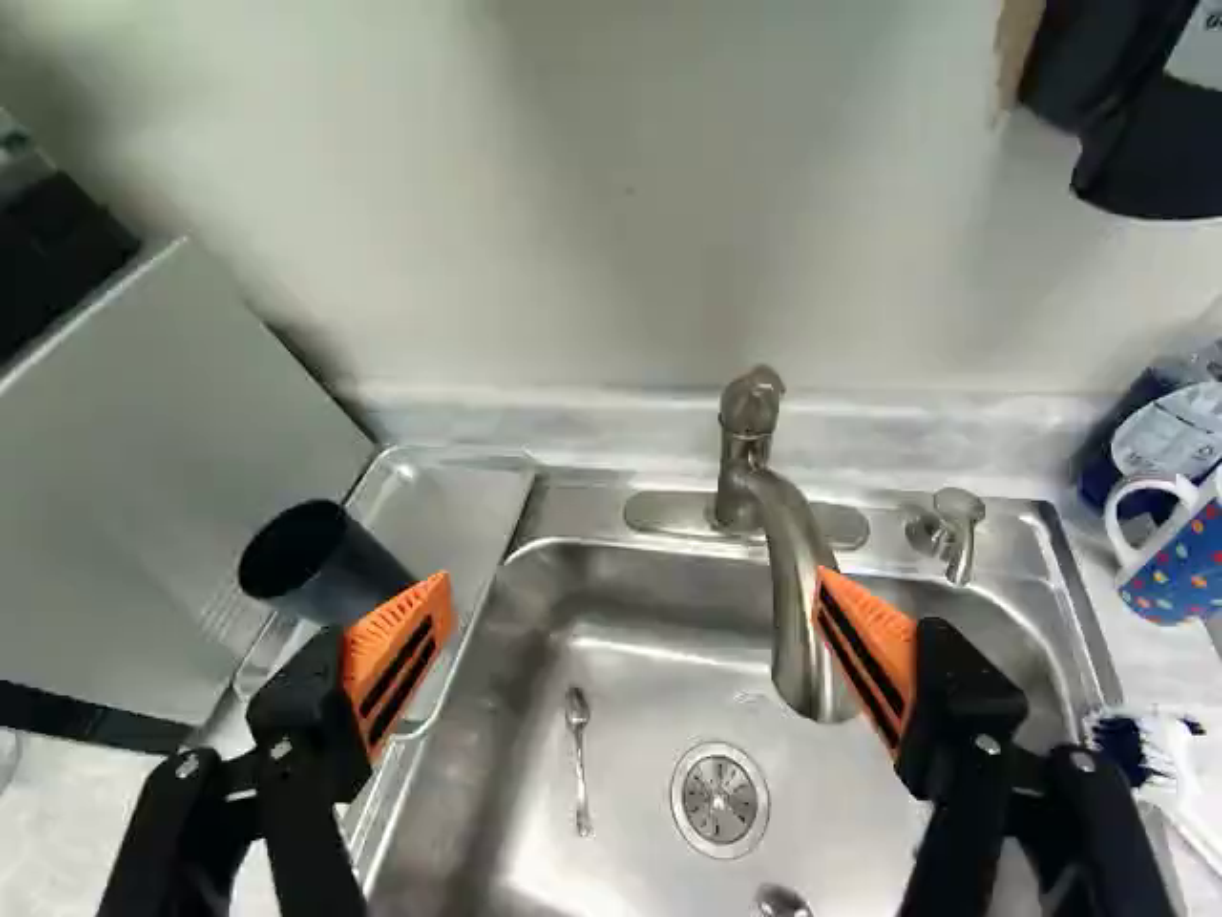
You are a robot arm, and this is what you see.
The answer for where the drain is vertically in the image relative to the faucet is down.
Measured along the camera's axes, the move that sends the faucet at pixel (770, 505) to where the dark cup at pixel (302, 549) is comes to 38.0 cm to the left, 4.6 cm down and 10.7 cm forward.
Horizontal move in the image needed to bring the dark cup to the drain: right.
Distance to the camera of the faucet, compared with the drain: closer.
